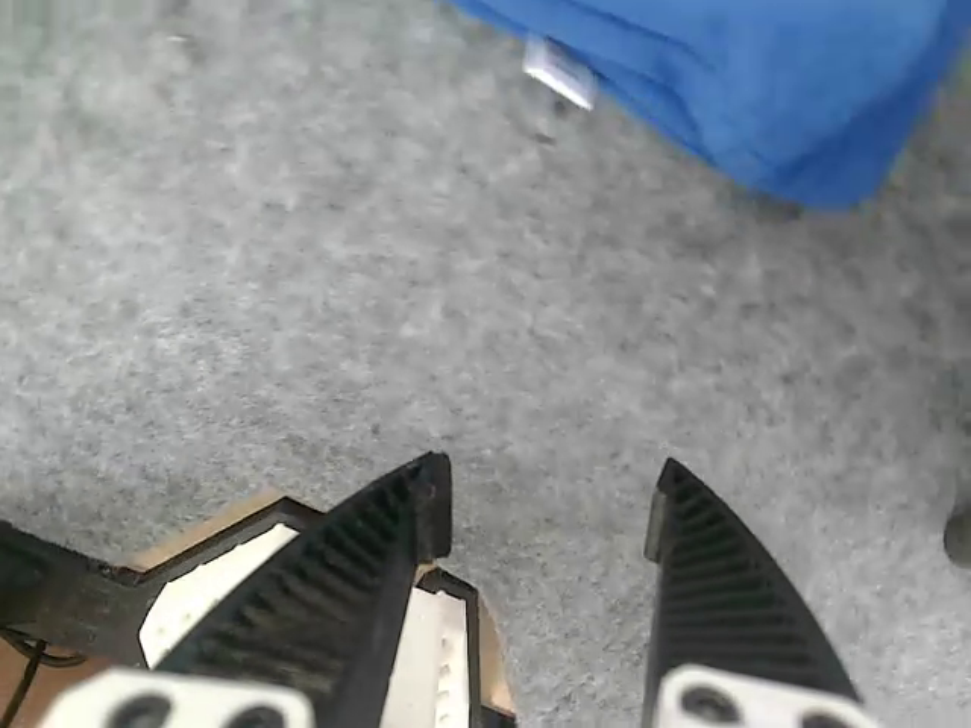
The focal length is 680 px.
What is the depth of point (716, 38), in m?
0.137
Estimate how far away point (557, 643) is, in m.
0.235
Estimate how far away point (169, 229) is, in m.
0.176
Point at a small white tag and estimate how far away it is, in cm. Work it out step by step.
Position in the image: (548, 61)
Edges: (525, 48), (594, 92)
Span in pixels = √((594 − 525)² + (92 − 48)²) = 82 px
True span ≈ 1.7 cm
Distance from the camera = focal length × true span / span in pixels = 680 × 1.7 / 82 = 14.1 cm
